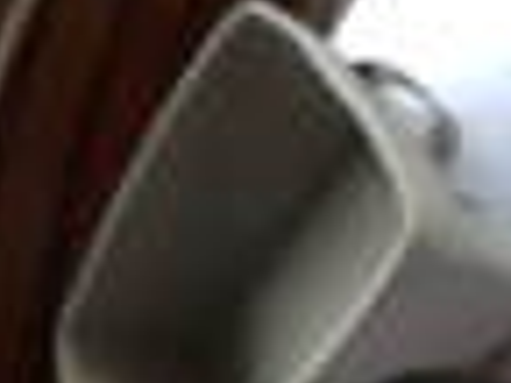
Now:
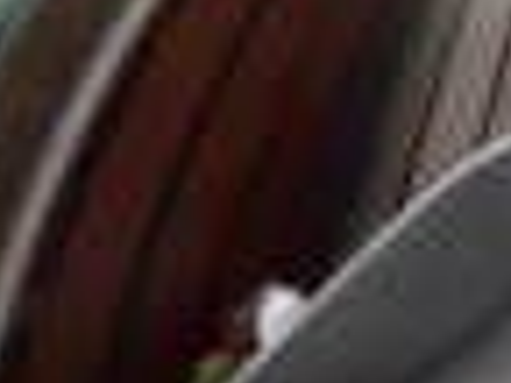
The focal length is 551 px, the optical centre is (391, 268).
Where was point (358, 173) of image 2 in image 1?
hidden
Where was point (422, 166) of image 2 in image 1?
hidden
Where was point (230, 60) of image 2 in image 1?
[125, 21]
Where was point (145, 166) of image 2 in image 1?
[54, 135]
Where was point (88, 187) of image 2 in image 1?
[3, 163]
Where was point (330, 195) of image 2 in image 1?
hidden
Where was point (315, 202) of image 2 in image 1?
hidden
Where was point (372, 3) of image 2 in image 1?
out of view
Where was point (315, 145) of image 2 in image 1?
hidden
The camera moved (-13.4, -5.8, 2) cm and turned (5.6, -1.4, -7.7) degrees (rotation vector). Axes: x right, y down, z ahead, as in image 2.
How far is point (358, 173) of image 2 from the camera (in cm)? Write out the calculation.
Match in image 1: hidden, so can't triangulate
Depth by eye ≈ 116.8 cm
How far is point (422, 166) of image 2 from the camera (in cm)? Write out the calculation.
Match in image 1: hidden, so can't triangulate
Depth by eye ≈ 108.1 cm
